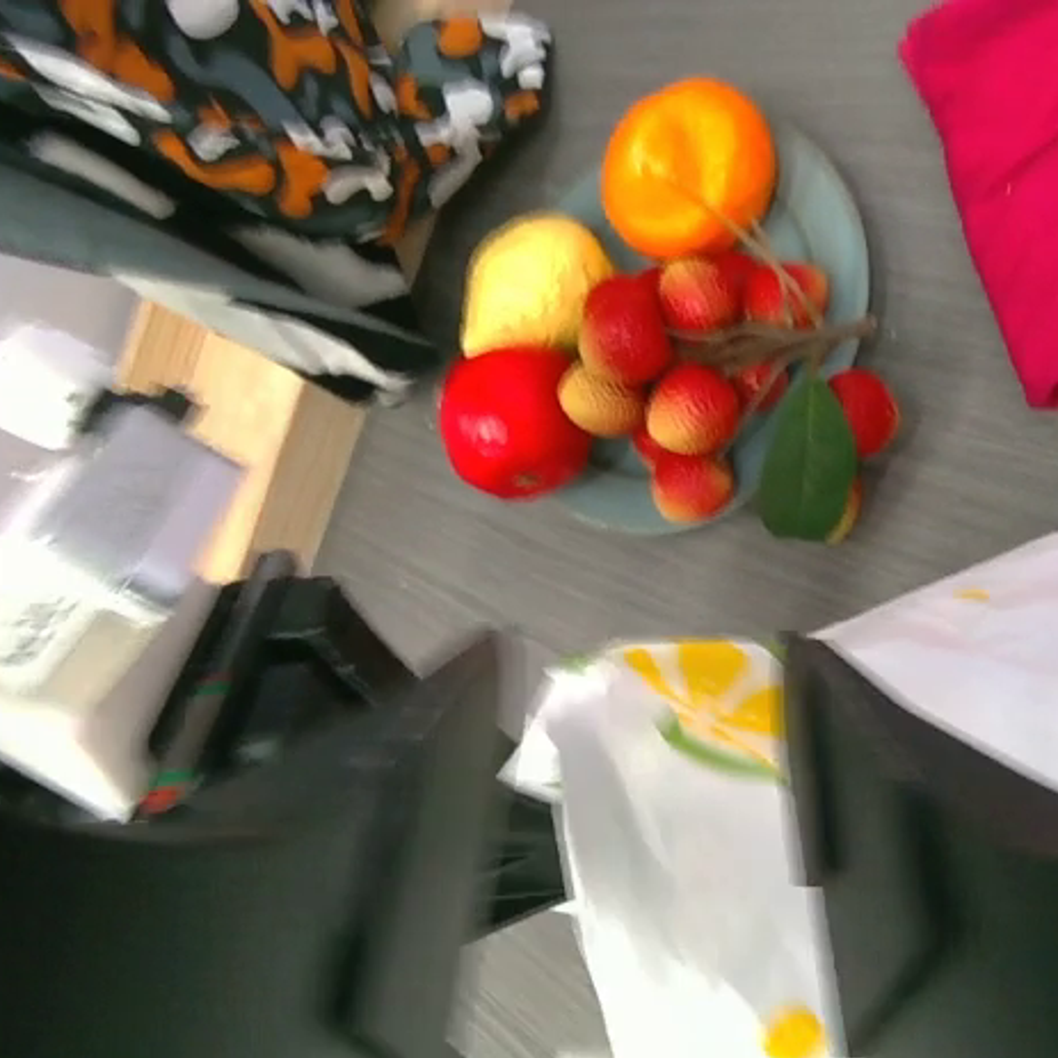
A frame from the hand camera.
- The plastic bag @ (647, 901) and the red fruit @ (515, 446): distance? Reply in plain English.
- As the crow flies, the plastic bag @ (647, 901) to the red fruit @ (515, 446) is 283mm.
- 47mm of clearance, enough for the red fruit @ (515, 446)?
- nope
